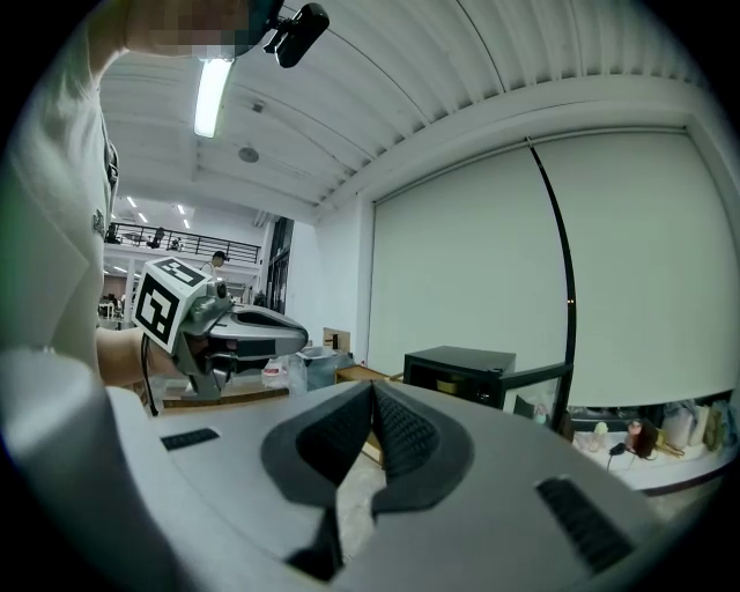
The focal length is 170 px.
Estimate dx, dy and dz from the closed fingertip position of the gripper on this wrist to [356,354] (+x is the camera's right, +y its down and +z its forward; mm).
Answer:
(-175, 569, 1736)

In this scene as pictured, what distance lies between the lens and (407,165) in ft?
4.87

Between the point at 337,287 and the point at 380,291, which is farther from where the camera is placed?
the point at 337,287

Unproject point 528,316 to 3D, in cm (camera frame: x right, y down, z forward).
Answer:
(105.0, 12.8, 94.8)

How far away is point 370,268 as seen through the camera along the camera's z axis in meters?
2.05

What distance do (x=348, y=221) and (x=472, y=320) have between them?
6.127 ft

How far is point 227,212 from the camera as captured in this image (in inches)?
232.74

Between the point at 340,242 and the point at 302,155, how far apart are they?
1.18m

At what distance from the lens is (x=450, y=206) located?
1.41m

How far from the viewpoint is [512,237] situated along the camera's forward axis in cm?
104.2

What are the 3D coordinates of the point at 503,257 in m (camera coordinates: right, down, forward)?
(0.951, -0.293, 1.091)

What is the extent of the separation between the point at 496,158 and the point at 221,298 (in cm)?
196.3

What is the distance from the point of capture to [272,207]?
7.513 ft

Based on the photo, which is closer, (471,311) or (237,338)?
(237,338)

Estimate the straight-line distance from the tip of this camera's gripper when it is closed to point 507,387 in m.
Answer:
0.53

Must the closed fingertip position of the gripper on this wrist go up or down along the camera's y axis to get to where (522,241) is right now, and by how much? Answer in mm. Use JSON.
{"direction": "up", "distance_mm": 455}

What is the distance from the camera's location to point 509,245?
3.480ft

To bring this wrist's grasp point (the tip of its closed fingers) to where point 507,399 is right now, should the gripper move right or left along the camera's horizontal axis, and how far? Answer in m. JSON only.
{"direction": "right", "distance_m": 0.405}

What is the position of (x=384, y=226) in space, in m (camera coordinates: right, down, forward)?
(0.130, -0.843, 1.979)

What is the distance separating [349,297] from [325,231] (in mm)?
1300

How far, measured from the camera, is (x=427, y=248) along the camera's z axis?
1557mm

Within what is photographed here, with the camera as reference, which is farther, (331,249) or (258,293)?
(258,293)

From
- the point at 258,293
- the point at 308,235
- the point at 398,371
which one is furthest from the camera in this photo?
the point at 258,293

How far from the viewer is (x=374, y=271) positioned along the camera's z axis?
2028mm

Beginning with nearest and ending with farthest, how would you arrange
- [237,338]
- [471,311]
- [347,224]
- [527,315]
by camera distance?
[237,338] < [527,315] < [471,311] < [347,224]

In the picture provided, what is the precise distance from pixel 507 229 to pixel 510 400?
1209mm

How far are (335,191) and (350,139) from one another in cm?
91.9
